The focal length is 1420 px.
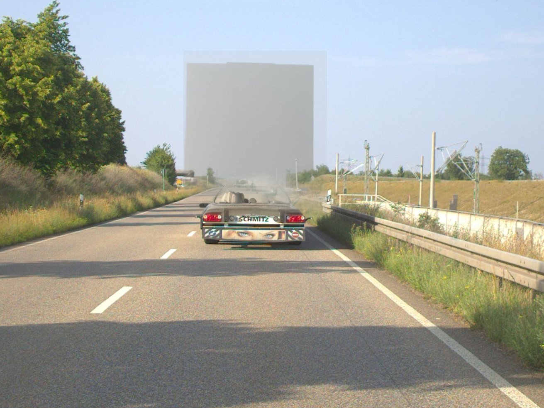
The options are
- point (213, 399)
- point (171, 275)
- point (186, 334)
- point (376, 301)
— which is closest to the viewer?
point (213, 399)

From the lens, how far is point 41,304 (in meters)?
17.4

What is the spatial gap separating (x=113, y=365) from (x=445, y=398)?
2.95 metres

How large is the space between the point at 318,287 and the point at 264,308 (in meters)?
3.51

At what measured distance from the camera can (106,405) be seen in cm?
970

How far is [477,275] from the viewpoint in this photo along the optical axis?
18315 mm

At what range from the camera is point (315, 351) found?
1301 cm

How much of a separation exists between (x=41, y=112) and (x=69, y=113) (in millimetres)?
1563

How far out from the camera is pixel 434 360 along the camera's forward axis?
12.5 metres

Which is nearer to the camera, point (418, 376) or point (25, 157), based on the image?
point (418, 376)

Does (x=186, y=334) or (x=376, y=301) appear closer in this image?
(x=186, y=334)

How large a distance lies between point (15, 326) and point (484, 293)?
208 inches

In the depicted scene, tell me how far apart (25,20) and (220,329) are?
49.8 m

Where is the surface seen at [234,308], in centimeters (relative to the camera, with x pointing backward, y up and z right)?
(-1727, -126, -45)

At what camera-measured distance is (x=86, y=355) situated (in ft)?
40.7

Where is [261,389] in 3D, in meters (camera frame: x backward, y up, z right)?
(-10.45, -1.35, -0.08)

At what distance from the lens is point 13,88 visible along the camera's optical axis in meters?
60.2

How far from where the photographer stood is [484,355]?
1288 centimetres

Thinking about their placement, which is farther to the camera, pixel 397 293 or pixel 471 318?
pixel 397 293

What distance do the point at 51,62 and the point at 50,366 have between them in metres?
51.2

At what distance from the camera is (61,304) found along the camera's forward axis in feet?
57.3

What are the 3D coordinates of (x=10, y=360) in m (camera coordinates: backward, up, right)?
(-11.93, -1.31, -2.19)

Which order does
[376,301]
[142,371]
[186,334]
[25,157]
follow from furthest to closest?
[25,157], [376,301], [186,334], [142,371]
